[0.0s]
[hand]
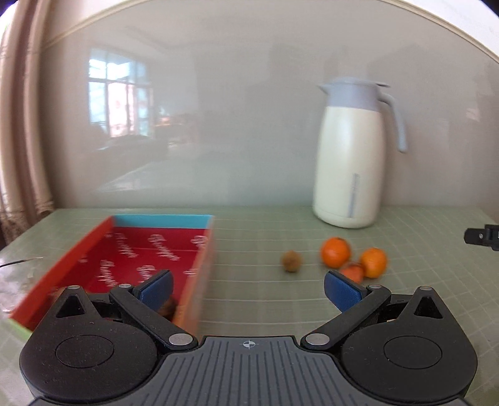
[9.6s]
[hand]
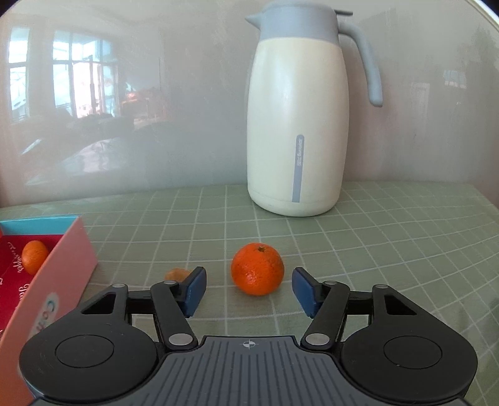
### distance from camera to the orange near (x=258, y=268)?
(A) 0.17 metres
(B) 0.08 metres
(A)

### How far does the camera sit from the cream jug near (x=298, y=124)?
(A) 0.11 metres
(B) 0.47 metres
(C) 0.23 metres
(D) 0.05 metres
(C)

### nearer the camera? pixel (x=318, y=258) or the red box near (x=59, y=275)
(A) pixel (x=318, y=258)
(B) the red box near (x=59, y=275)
(B)

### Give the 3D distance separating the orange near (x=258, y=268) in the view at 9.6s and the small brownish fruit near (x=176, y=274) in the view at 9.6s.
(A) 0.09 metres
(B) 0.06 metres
(B)

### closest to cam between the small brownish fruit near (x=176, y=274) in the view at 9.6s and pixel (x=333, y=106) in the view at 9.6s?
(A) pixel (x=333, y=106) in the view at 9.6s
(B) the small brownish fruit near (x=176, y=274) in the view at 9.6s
(B)

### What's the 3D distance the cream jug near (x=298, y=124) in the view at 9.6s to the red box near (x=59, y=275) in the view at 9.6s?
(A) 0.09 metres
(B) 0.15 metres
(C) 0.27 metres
(C)

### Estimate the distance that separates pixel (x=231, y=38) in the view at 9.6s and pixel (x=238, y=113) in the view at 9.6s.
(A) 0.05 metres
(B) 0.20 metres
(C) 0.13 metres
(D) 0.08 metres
(C)

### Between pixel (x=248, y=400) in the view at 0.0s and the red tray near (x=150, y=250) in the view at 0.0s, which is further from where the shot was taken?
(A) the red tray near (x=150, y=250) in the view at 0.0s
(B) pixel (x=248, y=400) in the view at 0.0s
(A)

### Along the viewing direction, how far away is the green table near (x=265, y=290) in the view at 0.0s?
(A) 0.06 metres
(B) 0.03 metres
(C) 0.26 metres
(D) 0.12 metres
(C)

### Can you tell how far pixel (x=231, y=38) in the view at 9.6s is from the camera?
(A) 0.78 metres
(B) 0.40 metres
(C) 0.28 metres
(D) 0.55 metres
(C)

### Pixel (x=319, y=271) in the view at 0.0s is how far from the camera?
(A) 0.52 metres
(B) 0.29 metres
(B)

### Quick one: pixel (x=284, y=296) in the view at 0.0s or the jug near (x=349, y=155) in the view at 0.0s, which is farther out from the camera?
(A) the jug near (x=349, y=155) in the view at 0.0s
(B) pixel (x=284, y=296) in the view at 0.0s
(A)

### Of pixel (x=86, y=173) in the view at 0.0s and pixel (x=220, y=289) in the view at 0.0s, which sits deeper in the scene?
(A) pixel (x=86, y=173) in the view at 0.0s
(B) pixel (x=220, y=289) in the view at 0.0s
(A)

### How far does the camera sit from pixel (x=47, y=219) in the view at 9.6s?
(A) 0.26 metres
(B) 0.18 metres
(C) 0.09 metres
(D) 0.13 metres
(B)

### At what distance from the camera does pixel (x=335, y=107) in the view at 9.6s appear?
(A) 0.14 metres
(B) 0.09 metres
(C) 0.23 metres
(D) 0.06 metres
(C)

